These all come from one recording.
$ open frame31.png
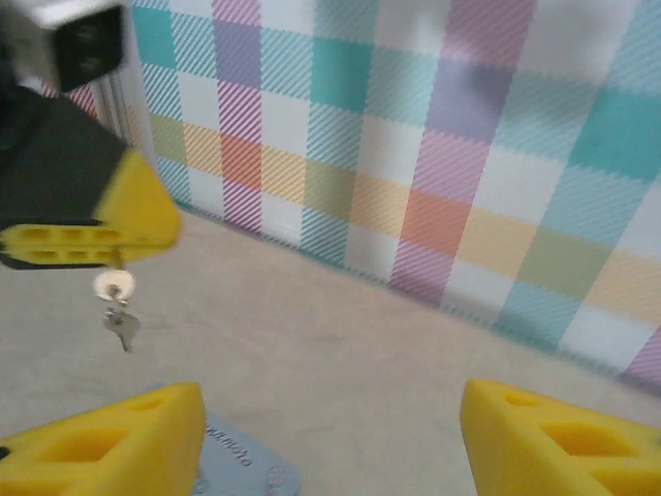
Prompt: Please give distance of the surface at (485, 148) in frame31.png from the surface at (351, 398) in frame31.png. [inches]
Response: 13.8 inches

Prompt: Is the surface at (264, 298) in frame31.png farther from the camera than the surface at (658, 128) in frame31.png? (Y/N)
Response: Y

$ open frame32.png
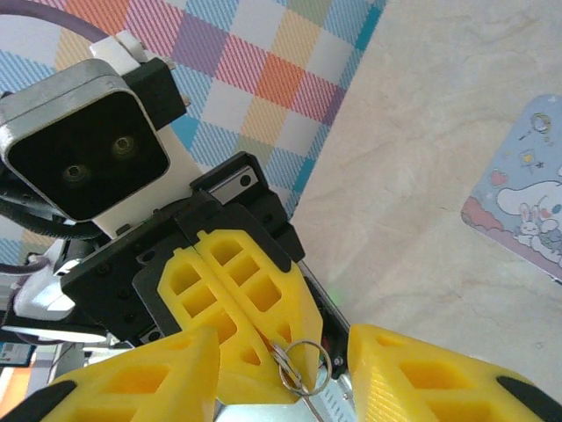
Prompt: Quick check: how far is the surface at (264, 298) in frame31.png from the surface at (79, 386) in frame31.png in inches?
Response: 10.1 inches

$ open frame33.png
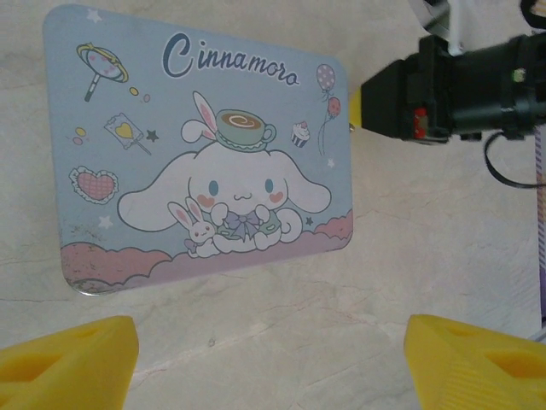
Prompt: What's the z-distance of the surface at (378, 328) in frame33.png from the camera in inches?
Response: 14.0 inches

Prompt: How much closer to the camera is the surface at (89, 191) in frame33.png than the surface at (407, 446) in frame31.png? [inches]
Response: 11.5 inches

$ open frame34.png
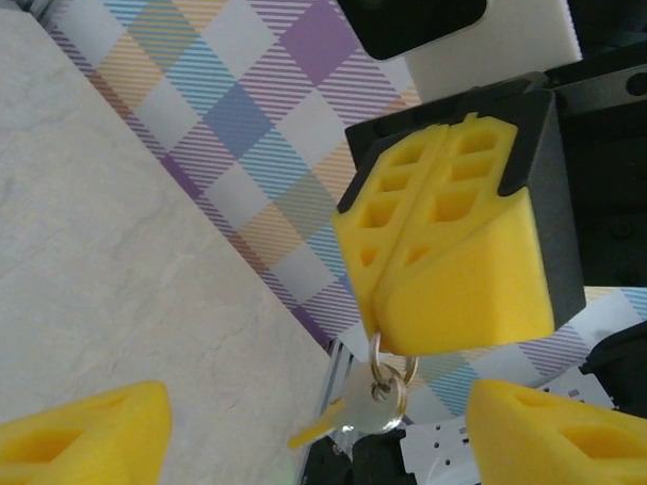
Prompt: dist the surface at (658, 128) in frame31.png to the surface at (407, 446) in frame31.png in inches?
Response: 16.9 inches

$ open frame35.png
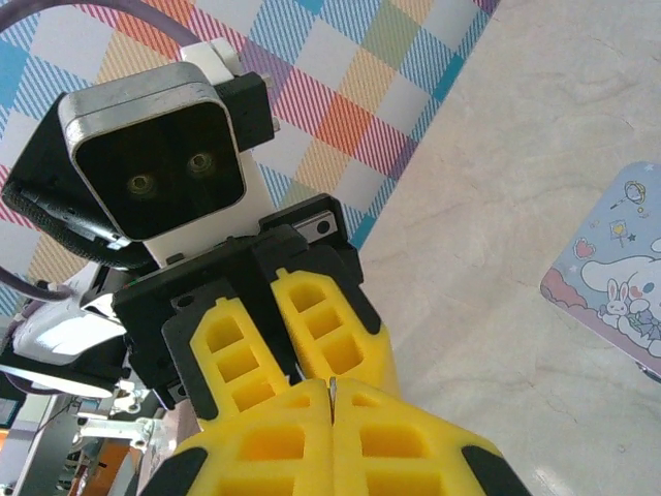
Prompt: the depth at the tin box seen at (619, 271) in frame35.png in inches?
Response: 11.7 inches

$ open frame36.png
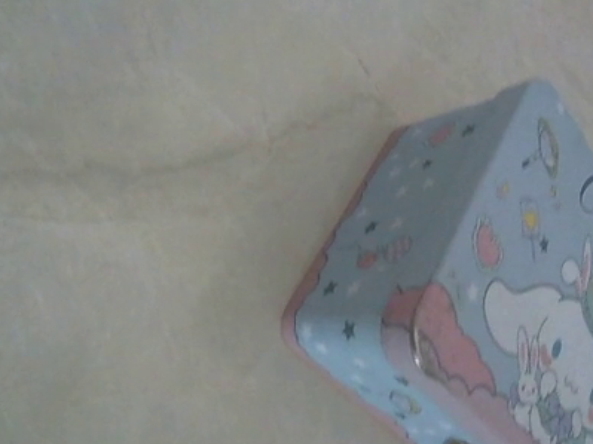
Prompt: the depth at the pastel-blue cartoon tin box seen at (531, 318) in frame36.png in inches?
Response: 7.9 inches

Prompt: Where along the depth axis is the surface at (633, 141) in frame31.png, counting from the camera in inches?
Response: 17.2 inches

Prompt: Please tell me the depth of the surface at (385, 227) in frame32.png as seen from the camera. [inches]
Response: 20.7 inches

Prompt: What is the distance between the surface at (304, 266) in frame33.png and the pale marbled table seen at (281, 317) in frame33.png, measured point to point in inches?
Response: 1.9 inches

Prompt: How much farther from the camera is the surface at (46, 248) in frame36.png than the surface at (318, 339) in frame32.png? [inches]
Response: 2.6 inches

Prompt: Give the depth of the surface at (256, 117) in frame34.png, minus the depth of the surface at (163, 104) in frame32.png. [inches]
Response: 20.9 inches

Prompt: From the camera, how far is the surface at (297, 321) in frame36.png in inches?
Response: 8.7 inches

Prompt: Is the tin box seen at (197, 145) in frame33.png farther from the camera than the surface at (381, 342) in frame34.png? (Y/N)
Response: Y

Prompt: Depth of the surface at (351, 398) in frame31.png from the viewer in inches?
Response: 19.0 inches

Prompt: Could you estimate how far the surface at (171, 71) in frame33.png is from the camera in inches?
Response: 6.5 inches

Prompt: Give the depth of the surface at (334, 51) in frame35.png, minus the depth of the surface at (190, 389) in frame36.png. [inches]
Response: 19.5 inches

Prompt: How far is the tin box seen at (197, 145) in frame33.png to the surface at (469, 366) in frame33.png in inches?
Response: 5.8 inches

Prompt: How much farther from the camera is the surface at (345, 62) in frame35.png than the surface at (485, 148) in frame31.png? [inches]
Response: 7.9 inches

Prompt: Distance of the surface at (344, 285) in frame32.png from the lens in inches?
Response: 22.8 inches

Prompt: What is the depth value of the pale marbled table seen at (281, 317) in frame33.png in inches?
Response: 11.5 inches

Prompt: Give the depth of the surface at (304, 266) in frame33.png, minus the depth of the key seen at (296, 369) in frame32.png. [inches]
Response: 7.8 inches

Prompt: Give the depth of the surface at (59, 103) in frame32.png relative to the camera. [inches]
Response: 4.0 inches

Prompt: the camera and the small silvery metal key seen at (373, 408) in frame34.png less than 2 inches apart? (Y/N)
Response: N

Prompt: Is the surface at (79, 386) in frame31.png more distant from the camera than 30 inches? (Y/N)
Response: N

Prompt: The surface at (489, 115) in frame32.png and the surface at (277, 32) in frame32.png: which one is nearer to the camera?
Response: the surface at (489, 115) in frame32.png

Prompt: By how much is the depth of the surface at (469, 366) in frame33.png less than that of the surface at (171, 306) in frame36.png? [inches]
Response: 5.5 inches

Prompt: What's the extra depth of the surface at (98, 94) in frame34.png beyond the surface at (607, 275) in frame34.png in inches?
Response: 19.5 inches

